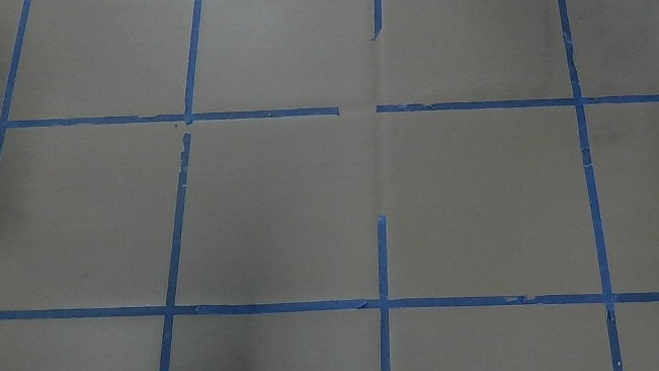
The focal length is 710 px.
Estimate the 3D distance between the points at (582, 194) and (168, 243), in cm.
48.8
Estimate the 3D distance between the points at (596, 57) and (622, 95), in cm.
6.1
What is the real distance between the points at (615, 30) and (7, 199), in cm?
79.0
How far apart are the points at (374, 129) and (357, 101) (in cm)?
4.5
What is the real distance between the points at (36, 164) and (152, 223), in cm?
17.4
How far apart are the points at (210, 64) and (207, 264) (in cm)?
26.4
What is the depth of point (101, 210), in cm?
85.1
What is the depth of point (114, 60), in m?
0.935
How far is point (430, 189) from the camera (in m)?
0.837
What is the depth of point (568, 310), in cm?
77.1
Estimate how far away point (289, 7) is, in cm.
95.2
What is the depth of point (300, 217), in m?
0.830
